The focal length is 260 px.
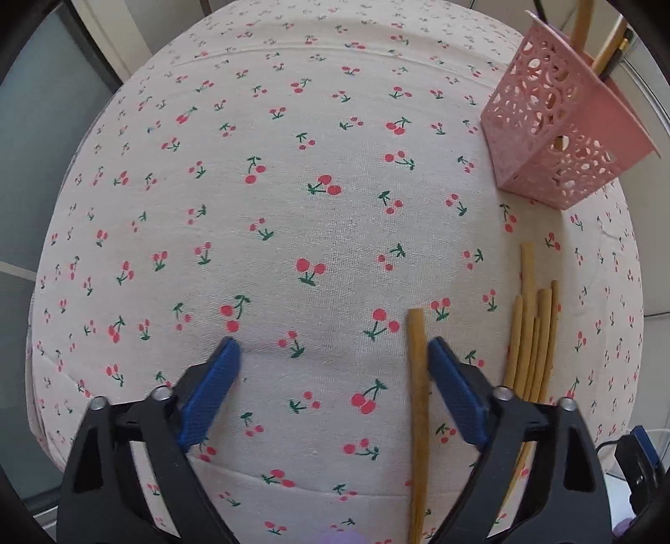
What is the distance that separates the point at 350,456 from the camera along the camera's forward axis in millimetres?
104

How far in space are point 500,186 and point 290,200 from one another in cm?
12.6

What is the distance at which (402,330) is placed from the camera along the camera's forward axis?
0.117m

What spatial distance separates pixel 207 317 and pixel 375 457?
110 millimetres

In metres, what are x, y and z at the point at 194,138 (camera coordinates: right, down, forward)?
(-0.094, -0.090, 0.137)

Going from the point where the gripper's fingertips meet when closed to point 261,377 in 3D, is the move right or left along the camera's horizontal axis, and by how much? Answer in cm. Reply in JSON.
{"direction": "left", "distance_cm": 3.4}

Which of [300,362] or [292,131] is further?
[292,131]

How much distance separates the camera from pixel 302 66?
0.150 meters

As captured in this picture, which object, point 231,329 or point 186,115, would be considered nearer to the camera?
point 231,329

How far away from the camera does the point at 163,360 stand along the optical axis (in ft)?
0.365

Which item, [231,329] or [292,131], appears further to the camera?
[292,131]

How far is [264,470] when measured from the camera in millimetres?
101

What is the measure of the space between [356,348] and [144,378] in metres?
0.121

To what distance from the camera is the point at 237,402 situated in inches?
4.27

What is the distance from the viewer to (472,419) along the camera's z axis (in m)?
0.064

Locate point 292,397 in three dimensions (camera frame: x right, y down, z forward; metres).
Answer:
(-0.020, 0.058, 0.110)

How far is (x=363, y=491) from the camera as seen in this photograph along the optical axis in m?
0.100

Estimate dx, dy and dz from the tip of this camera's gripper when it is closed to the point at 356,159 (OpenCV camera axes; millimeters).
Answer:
(13, -98, 3)

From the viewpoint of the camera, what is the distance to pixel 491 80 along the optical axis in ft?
0.506

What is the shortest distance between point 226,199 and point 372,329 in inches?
3.99

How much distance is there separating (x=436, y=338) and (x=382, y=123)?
0.127 m

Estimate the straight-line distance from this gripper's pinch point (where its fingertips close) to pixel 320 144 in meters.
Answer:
0.109

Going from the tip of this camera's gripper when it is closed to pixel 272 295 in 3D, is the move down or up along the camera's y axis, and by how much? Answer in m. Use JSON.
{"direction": "up", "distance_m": 0.024}

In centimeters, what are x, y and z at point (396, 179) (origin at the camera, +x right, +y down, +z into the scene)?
(3.3, -5.1, 13.1)

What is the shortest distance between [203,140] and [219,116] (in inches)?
0.87
